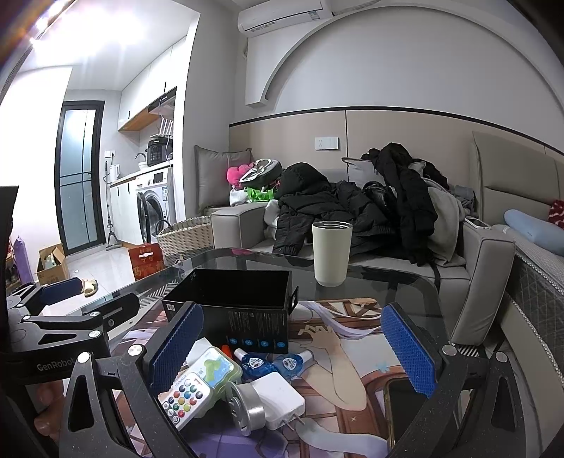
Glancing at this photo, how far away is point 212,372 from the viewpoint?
18.7 centimetres

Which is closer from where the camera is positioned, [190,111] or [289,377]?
[289,377]

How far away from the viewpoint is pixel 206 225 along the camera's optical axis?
1175 millimetres

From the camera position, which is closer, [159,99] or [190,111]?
[190,111]

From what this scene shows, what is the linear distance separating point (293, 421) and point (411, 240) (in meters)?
0.747

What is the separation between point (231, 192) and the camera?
1489 millimetres

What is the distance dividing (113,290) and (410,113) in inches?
97.90

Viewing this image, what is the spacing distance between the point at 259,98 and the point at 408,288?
173.3cm

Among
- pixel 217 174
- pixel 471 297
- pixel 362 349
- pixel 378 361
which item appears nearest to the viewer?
pixel 378 361

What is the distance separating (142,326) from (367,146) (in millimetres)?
1499

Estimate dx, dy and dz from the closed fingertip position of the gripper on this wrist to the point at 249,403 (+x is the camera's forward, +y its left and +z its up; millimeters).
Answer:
(15, 37, -98)

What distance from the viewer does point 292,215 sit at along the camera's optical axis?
1.079 m

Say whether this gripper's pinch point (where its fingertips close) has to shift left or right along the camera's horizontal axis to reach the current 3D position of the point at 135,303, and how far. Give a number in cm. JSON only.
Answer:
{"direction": "left", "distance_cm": 12.0}

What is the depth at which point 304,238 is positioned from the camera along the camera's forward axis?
0.912 m

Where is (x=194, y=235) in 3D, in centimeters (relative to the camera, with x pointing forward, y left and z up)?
(115.4, 55.7, 4.9)

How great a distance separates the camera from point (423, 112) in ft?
3.475

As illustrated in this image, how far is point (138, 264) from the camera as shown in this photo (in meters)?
1.253

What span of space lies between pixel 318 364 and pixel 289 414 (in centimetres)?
9.3

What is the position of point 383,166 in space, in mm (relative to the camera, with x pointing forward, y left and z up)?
(925, -438, 372)

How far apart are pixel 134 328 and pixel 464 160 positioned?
5.731 ft

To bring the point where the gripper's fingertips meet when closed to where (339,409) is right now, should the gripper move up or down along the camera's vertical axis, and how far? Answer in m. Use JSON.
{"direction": "down", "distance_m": 0.137}

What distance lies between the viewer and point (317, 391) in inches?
7.95

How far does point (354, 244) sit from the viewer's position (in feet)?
2.770

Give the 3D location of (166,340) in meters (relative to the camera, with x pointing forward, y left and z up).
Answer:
(0.072, 0.052, -0.040)

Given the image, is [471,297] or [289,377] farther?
[471,297]

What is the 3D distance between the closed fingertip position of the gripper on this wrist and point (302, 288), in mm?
331

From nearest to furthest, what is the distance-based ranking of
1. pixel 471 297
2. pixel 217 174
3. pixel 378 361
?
pixel 378 361, pixel 471 297, pixel 217 174
